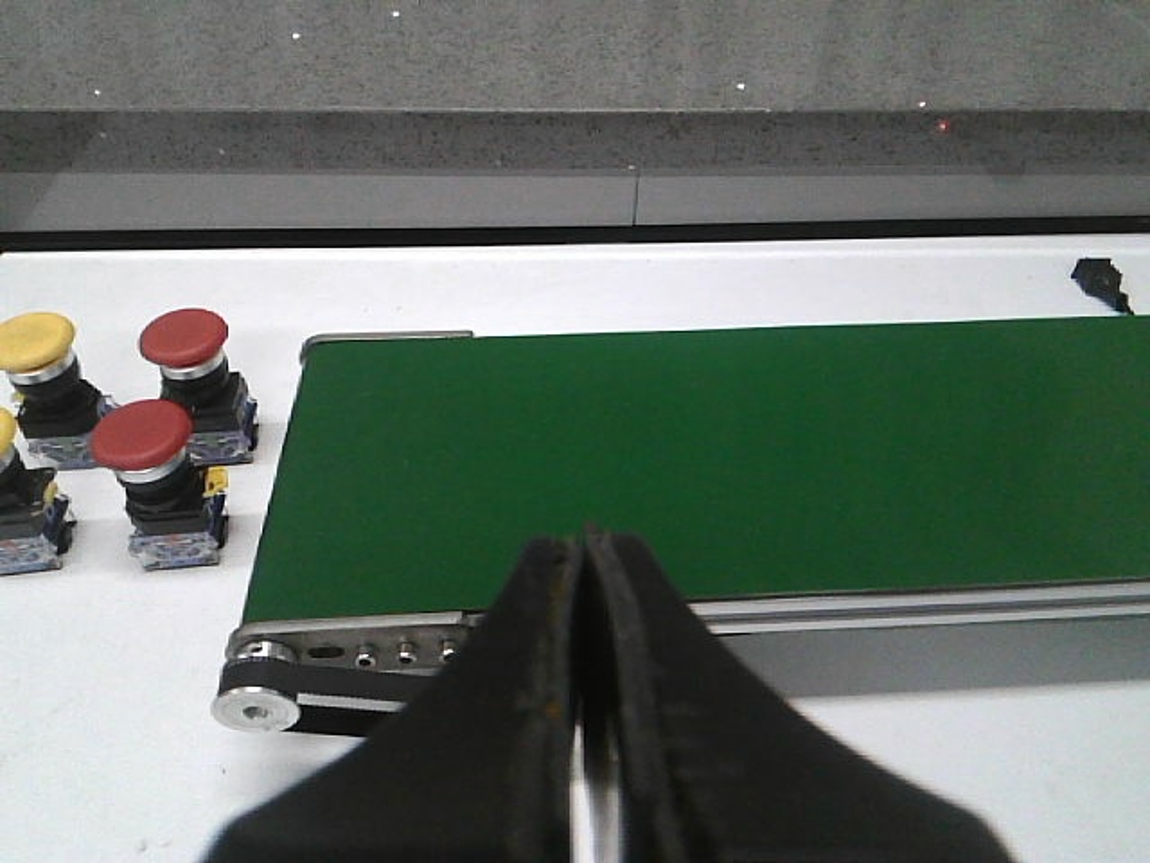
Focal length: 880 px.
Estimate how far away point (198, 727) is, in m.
0.344
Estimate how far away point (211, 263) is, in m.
0.570
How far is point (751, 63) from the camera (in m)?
0.579
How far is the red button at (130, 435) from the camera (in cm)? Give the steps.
Real size ≈ 3.7 cm
Opposite edges: (92, 435), (189, 435)
Size in pixels = 189 - 92 = 97 px
Depth = focal length × real size / size in pixels = 880 × 3.7 / 97 = 33.6 cm
